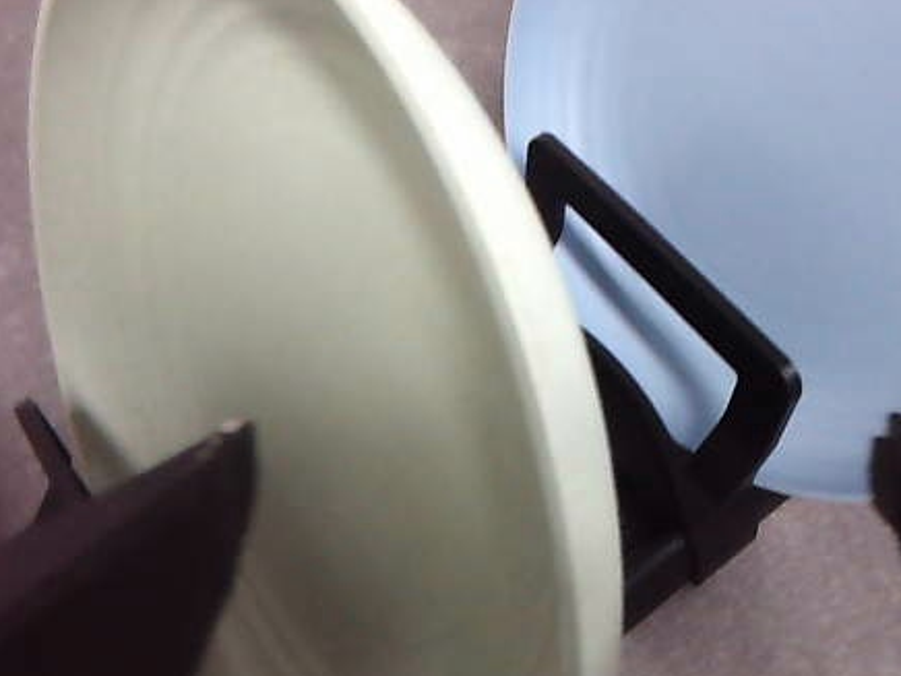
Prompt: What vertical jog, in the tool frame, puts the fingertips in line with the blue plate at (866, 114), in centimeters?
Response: The gripper should go 2.2 cm up.

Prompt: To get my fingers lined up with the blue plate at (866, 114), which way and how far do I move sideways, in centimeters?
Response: Roughly 7.6 cm to the right.

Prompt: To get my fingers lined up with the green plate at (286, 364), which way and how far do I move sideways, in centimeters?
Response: Roughly 5.9 cm to the left.

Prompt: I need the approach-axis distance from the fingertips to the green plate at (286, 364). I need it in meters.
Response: Still 0.061 m.

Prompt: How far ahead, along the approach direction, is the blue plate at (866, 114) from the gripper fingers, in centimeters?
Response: 12.4 cm along the approach axis.

